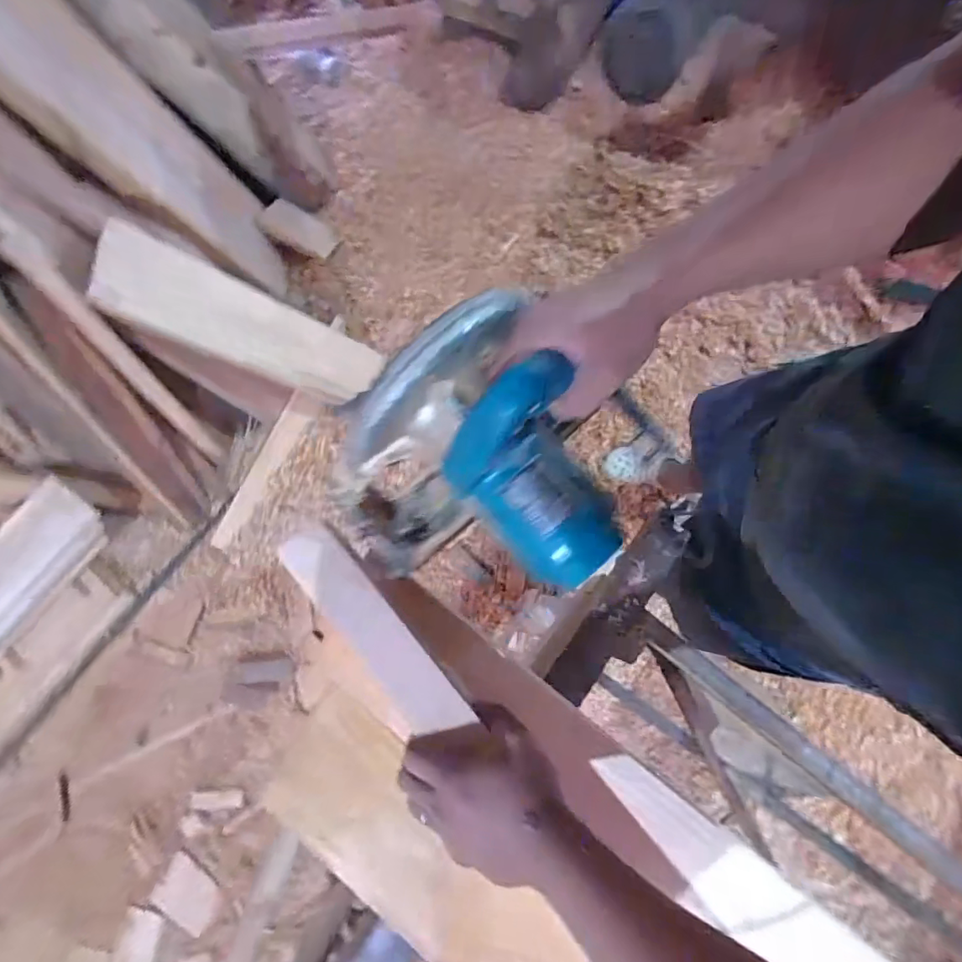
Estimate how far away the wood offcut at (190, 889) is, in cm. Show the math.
Opposite edges: (164, 874), (216, 918)
Real size ≈ 16.3 cm
Apparent size = √((216 - 164)² + (918 - 874)²) = 68 px
Focal length ≈ 510 px
Depth = focal length · real size / apparent size = 510 · 16.3 / 68 = 122.2 cm
